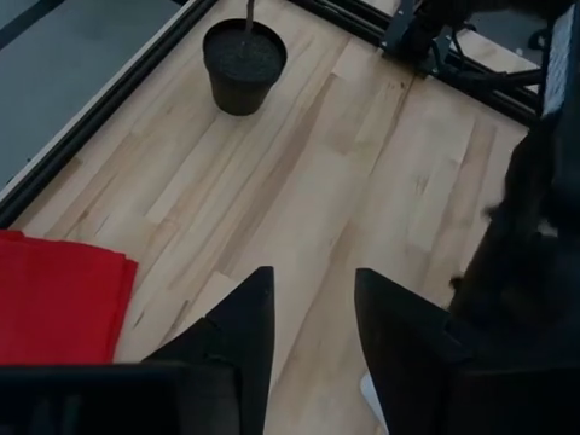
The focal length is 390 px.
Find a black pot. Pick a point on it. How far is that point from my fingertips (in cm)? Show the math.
Where the fingertips would meet: pixel (315, 289), depth ≈ 11.0 cm
Black pot: pixel (242, 51), depth ≈ 56.5 cm
Forward = object depth - fingertip depth = 56.5 - 11.0 = 45.5 cm
Right of the fingertips ≈ -6.4 cm
Down from the fingertips ≈ -26.5 cm
Distance = sqrt(forward^2 + right^2 + down^2) = sqrt(45.5^2 + (-6.4)^2 + (-26.5)^2) = 53.0 cm
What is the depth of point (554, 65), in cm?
31.8
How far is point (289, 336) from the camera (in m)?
0.504
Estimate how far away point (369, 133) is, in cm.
66.4
